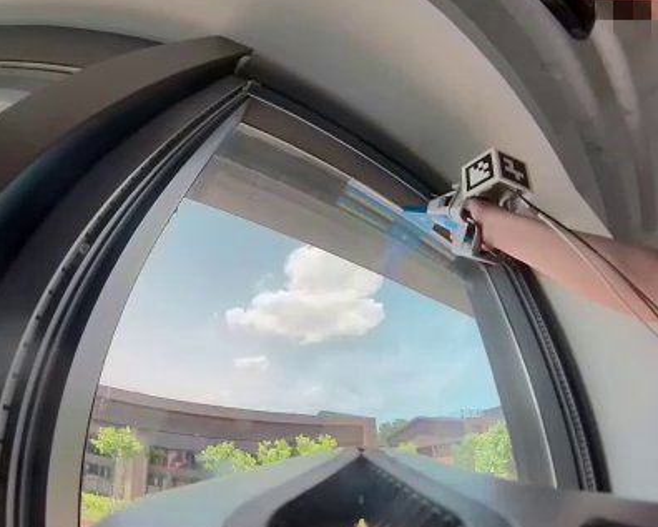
greater camera distance (the spot at 258,295, the spot at 502,145) = spot at 502,145
greater camera distance (the spot at 499,421, the spot at 535,185) = spot at 535,185
greater camera distance (the spot at 554,170, the spot at 336,108) = spot at 554,170
greater camera distance (the squeegee @ 416,215, the spot at 491,175) = squeegee @ 416,215
the squeegee @ 416,215–the spot at 502,145 distance (cm) = 30
the spot at 554,170 to the spot at 258,295 straight line (cm) = 81
